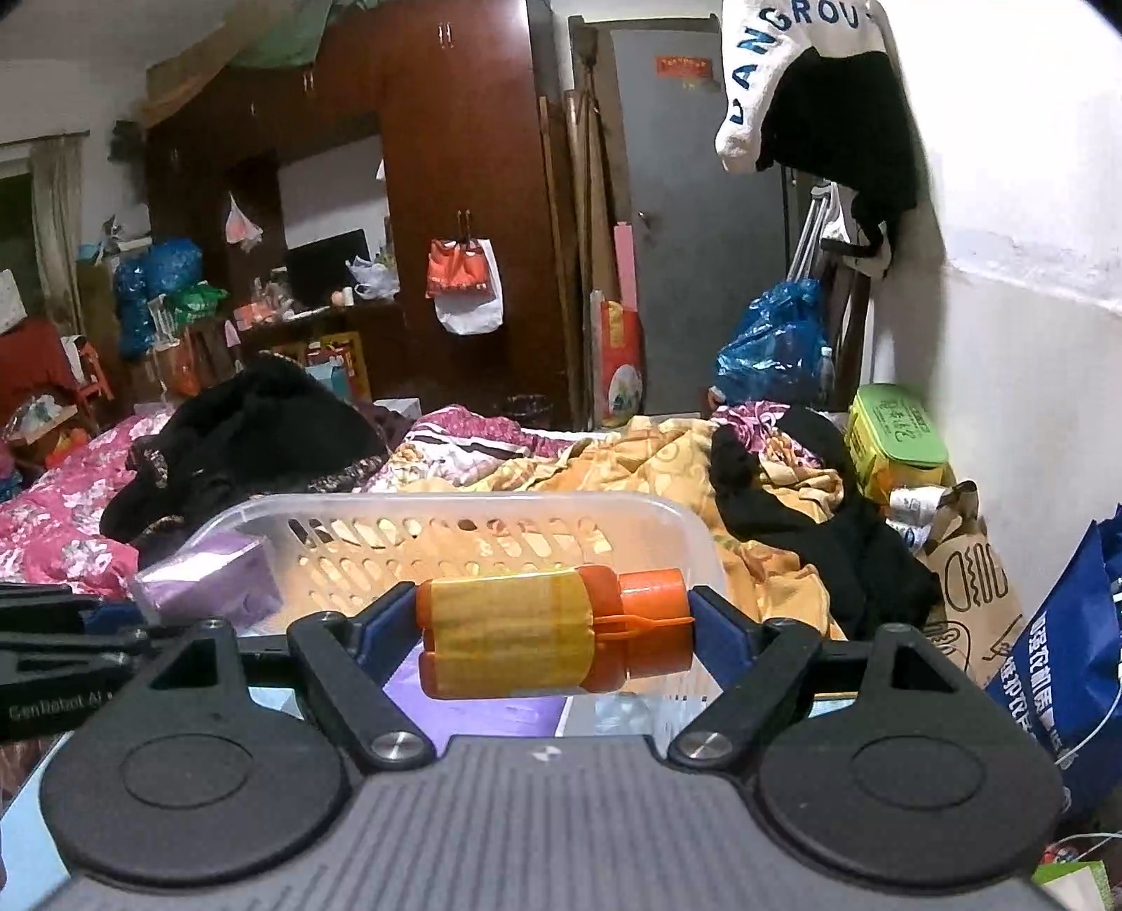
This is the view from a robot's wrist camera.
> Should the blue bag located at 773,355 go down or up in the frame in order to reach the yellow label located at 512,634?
down
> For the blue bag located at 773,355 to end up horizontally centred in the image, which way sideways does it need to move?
left
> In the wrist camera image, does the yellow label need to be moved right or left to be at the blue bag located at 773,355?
right
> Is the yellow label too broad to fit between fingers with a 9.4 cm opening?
nope
